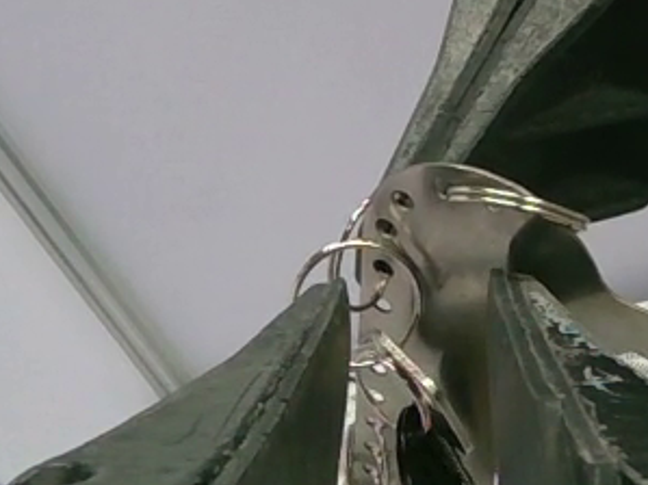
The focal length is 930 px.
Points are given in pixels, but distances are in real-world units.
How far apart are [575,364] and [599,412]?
0.013m

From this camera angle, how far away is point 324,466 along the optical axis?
11.3 cm

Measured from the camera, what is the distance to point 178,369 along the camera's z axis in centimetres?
110.0

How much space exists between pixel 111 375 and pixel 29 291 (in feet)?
0.439

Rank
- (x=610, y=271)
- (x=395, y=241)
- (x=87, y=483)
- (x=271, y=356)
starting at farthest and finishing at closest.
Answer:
(x=610, y=271)
(x=395, y=241)
(x=271, y=356)
(x=87, y=483)

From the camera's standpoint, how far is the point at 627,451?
0.076 meters

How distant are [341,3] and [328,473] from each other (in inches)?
27.22

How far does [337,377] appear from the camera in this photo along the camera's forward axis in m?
0.122

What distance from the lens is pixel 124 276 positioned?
104.1 centimetres

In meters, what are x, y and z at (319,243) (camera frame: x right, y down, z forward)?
(-0.001, 0.000, 0.928)

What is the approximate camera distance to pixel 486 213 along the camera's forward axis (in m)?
0.149

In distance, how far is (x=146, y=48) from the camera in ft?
2.829

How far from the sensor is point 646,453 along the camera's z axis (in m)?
0.075

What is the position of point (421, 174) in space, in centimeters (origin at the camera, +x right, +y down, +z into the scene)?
(1.7, -1.2, 15.6)

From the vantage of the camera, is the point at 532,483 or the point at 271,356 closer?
the point at 532,483

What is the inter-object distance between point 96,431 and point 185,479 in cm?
99.3

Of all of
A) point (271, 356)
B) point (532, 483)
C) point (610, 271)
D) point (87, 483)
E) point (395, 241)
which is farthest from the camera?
point (610, 271)

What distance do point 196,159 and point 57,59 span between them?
6.26 inches

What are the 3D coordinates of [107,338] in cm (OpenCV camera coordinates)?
(-23.2, 10.3, 105.8)

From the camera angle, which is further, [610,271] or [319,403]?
[610,271]

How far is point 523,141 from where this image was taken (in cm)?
17.5

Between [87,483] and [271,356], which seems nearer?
[87,483]

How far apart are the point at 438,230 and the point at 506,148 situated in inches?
1.14
